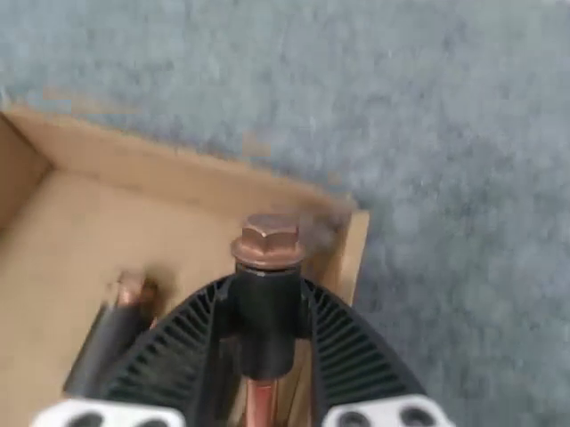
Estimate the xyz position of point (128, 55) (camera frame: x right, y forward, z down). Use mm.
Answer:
(-97, 236, -93)

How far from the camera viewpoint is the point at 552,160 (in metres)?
0.209

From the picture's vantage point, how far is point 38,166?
0.603ft

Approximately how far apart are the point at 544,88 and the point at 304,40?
143 millimetres

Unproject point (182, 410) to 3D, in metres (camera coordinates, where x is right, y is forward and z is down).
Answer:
(-0.021, 0.076, 0.037)

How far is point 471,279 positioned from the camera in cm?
17.9

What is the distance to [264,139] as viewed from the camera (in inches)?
8.31

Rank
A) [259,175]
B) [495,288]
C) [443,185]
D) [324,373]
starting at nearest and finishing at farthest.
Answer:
[324,373], [259,175], [495,288], [443,185]

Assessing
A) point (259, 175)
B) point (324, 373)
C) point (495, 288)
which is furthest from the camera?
point (495, 288)

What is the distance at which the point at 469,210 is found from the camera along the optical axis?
0.195 metres

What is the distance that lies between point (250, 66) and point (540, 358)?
205 millimetres

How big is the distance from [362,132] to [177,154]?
10.3 centimetres

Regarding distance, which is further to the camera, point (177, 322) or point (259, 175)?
point (259, 175)

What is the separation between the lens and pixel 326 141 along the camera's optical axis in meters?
0.211

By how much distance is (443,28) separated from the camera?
253 millimetres

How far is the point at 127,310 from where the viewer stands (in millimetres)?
155

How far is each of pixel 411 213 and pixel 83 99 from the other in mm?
185

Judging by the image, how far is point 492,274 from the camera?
18.0 cm

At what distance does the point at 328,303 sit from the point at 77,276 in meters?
0.122

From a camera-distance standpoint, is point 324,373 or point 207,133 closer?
point 324,373

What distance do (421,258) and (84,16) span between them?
24.6 cm

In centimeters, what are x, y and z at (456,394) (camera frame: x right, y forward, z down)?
(6.4, 15.8, 7.1)

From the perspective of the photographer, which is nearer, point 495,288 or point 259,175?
point 259,175
